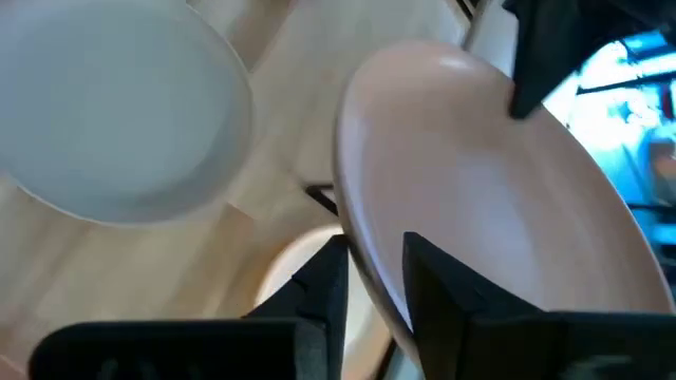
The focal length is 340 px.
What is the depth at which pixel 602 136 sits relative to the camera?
3.056m

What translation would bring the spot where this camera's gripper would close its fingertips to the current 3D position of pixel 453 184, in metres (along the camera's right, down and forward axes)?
(0.046, -0.022, 0.068)

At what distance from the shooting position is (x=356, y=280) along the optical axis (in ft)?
1.358

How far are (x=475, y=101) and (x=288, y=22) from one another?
24.3 centimetres

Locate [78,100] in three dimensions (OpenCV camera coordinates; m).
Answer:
(-0.198, -0.067, 0.253)

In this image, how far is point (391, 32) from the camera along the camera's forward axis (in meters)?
0.446

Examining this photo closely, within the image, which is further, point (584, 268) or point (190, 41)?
point (190, 41)

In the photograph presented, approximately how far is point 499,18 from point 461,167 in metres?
0.231

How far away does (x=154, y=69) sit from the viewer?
0.283 metres

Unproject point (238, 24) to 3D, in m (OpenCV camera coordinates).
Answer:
(-0.101, -0.158, 0.325)

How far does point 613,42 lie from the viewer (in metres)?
0.186

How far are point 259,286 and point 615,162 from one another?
3898mm

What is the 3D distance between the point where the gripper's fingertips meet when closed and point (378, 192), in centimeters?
3.7

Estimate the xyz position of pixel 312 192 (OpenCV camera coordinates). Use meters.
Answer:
(-0.035, 0.002, 0.375)

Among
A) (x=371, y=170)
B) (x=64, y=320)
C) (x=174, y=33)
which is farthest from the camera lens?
(x=174, y=33)

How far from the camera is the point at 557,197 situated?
0.664 ft

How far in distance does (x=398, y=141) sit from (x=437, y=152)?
1.12 inches

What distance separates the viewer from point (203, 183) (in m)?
0.308

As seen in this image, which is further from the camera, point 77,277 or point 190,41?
point 190,41

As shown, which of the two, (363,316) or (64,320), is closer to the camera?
(64,320)

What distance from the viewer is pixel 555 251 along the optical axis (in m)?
0.184

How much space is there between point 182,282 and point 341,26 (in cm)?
32.0

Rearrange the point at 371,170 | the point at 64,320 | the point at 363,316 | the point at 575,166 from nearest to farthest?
the point at 371,170
the point at 575,166
the point at 64,320
the point at 363,316

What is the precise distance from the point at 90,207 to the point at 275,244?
0.523ft

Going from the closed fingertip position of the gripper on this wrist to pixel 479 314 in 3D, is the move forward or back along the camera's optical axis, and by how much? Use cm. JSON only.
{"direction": "back", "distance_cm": 4.9}

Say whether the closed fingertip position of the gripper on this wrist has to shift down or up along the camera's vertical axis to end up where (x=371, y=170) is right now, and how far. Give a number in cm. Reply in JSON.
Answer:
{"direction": "up", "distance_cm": 2.7}

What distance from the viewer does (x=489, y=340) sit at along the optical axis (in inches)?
2.15
